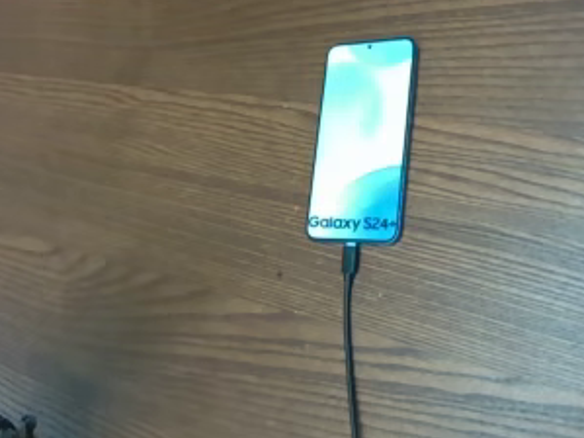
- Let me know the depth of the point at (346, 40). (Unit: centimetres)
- about 51.4 centimetres
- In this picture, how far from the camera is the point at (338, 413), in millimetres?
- about 451 millimetres
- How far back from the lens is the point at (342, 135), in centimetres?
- about 48.8 centimetres
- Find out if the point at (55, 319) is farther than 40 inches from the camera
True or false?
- false
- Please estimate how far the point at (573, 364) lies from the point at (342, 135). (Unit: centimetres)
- about 23.2 centimetres
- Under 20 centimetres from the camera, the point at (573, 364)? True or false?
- false
